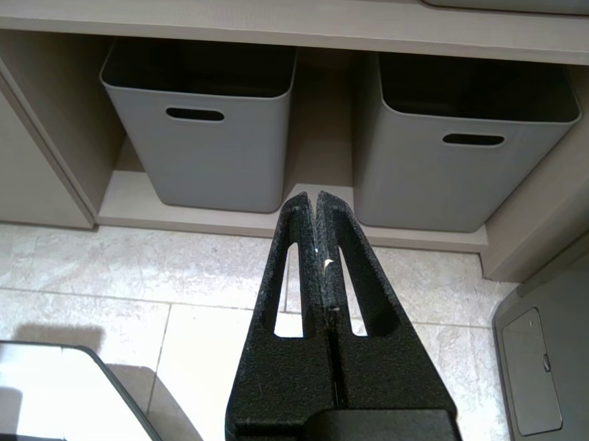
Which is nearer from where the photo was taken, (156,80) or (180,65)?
(156,80)

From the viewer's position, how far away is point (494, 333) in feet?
2.52

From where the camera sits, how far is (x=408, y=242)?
822 millimetres

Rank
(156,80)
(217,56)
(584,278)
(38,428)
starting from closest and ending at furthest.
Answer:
(38,428) < (584,278) < (156,80) < (217,56)

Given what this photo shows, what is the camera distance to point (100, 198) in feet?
2.62

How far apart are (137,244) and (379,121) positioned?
50.3 cm

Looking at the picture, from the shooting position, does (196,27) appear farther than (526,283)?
No

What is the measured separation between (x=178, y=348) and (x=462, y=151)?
21.10 inches

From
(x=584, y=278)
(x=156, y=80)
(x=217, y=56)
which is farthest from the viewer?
(x=217, y=56)

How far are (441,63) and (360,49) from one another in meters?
0.43

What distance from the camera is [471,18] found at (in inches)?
18.71

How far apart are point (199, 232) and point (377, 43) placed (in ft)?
1.67

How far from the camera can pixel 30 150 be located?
0.61 m

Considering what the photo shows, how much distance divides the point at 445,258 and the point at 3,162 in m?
0.78

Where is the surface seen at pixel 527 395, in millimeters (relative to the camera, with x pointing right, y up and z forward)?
(337, -255, 638)

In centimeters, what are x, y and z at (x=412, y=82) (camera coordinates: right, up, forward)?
(23.5, 27.5, 87.2)

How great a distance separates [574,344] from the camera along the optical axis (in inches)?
21.61

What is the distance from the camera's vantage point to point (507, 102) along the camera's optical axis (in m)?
0.74

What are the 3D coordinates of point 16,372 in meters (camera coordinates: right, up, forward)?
(-0.292, -0.159, 0.440)

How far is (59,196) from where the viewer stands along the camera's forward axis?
2.327ft

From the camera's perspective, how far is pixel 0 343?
1.484ft

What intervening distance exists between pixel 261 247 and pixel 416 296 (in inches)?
11.86
